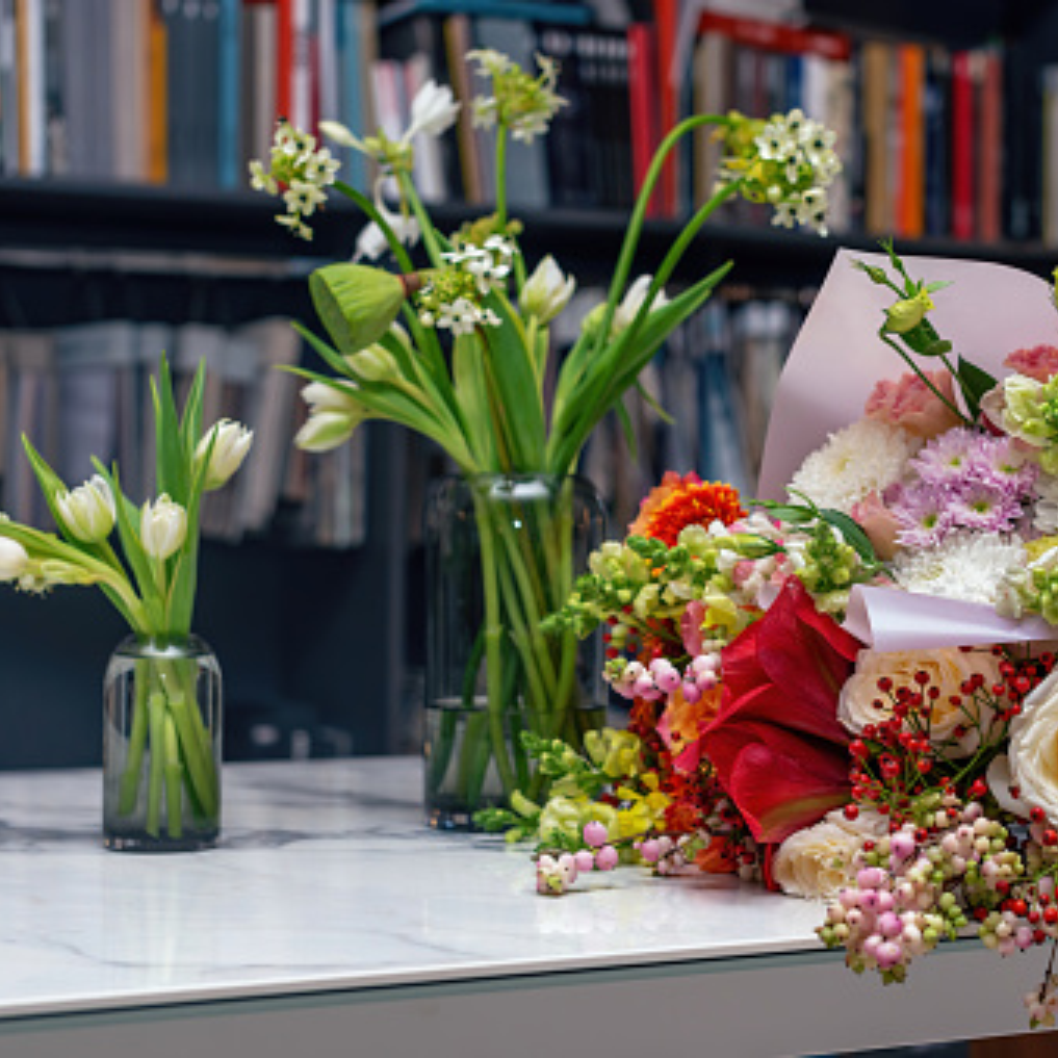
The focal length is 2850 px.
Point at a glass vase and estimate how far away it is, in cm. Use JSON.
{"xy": [504, 635], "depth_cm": 166.3}
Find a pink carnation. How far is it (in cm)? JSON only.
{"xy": [915, 404], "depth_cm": 150.7}
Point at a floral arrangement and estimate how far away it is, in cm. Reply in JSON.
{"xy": [965, 719], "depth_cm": 139.4}
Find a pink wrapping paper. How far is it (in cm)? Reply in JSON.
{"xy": [987, 332], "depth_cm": 151.4}
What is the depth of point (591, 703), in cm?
166.6
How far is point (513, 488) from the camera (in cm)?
167.3
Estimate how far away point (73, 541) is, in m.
1.58
